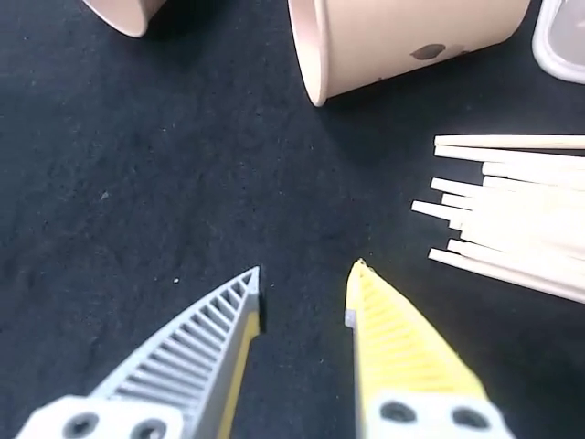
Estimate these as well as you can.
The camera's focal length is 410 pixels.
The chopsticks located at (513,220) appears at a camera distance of 165 mm.
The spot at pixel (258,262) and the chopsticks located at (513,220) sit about 105 mm from each other.
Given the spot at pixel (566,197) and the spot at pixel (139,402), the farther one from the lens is the spot at pixel (566,197).
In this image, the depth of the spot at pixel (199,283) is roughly 185 mm.
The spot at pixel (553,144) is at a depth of 177 mm.
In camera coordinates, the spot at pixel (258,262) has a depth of 183 mm.
